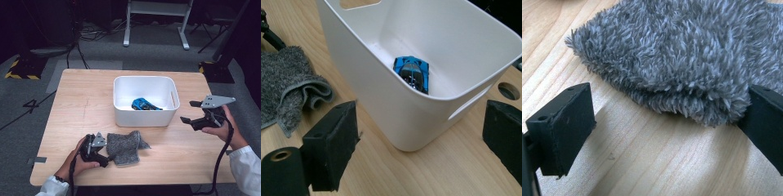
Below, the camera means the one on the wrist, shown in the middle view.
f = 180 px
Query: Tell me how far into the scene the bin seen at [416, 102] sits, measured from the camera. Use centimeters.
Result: Depth: 15.0 cm.
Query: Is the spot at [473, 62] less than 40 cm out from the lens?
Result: Yes.
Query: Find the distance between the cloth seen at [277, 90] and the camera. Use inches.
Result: Its depth is about 9.4 in.
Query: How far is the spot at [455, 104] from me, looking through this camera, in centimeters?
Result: I'd say 15.8 cm.
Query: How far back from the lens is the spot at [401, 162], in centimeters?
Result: Depth: 25.4 cm.
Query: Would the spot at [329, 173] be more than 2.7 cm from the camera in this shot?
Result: Yes.
